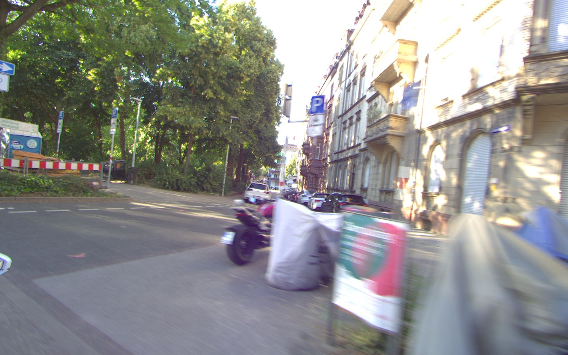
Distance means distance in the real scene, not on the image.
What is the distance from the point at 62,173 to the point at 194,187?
7.44 m

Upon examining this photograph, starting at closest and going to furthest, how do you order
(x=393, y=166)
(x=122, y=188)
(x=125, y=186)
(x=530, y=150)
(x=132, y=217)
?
1. (x=132, y=217)
2. (x=530, y=150)
3. (x=122, y=188)
4. (x=125, y=186)
5. (x=393, y=166)

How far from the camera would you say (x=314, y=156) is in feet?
128

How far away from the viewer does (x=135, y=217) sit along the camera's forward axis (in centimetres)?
794

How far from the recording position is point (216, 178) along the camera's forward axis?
1911 centimetres

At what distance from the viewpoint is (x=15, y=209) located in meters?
7.11

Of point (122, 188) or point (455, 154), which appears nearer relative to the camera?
point (455, 154)

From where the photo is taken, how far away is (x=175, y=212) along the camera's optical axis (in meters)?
9.51

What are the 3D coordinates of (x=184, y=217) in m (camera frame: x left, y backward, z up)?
(3.04, -8.79, -0.92)

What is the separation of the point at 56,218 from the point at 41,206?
1.58 meters

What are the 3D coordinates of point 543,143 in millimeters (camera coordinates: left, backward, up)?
(-7288, -8224, 1135)

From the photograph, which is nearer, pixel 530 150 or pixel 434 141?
pixel 530 150

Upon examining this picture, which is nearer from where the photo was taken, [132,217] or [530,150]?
[132,217]

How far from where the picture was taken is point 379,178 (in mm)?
18096

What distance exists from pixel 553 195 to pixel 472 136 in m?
3.20

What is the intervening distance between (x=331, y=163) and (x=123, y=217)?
26380 millimetres

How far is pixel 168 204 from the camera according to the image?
35.8 ft

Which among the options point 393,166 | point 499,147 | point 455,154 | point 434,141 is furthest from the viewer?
point 393,166

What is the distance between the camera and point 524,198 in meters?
8.42

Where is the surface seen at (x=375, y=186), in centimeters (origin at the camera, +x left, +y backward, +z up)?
(-576, -1873, -5)

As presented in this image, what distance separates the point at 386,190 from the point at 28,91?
2545 centimetres

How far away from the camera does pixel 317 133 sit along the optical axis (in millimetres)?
6477

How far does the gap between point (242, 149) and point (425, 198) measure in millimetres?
28283
